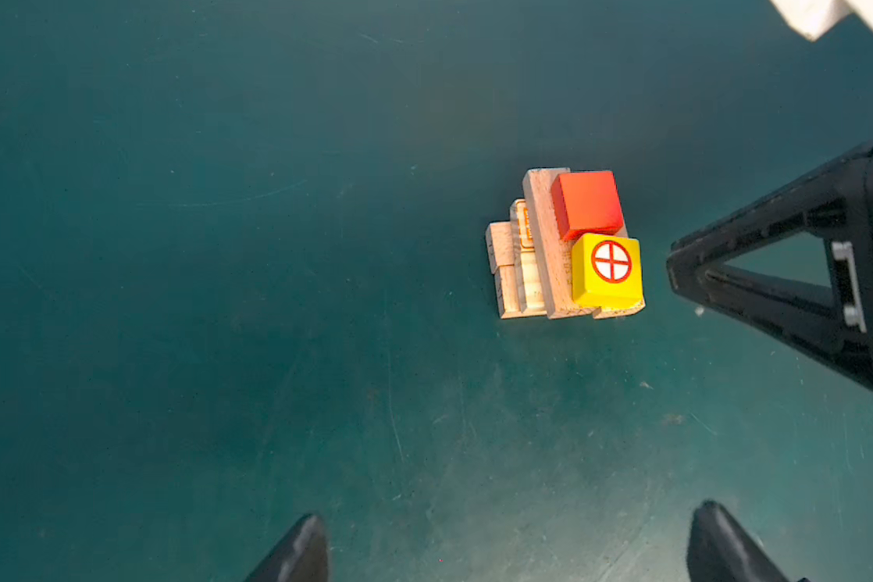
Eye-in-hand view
> Which side would I find the red cube at [588, 206] on relative to my fingers, left or right?
Right.
> Which direction and how far sideways to align the fingertips with the yellow cube at [603, 258], in centimetres? Roughly is fine.
Right: 5 centimetres.
> remaining gripper advance to the red cube at [588, 206], in centimetres? Roughly is fine.
18 centimetres.
> I want to know how far the yellow cube at [603, 258] is from the camera. Give it in centimetres. Roughly is fine.
25 centimetres.
